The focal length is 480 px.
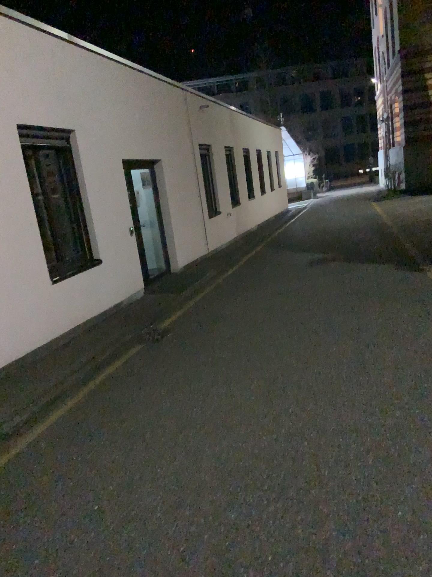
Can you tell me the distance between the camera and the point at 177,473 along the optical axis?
267 centimetres

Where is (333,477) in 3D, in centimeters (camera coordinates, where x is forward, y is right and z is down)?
(242, 60, 99)

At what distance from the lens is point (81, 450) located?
3.13 m

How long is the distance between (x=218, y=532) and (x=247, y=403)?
4.27 feet

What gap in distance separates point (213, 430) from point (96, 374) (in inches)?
71.3

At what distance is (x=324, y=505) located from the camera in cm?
223

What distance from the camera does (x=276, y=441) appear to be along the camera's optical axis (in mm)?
2836

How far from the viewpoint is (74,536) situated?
7.55 feet

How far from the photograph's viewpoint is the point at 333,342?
4379mm

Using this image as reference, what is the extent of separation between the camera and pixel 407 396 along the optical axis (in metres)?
3.13

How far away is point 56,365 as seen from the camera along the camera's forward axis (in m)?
4.89

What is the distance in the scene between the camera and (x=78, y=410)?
3764 millimetres

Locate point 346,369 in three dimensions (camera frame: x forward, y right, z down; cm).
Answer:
(372, 103, 68)

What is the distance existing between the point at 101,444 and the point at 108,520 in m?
0.84

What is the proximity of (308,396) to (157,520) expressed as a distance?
1.45 metres

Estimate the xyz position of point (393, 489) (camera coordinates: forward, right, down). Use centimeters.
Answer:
(226, 85, 98)
